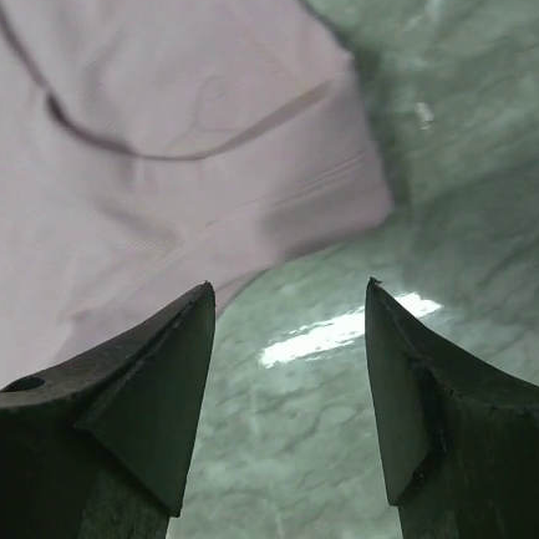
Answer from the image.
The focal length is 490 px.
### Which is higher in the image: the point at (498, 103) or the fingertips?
The point at (498, 103).

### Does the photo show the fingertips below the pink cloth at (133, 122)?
Yes.

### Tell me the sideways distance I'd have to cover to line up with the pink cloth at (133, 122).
6.6 cm left.

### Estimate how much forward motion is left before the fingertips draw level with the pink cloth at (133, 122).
Approx. 8.2 cm.

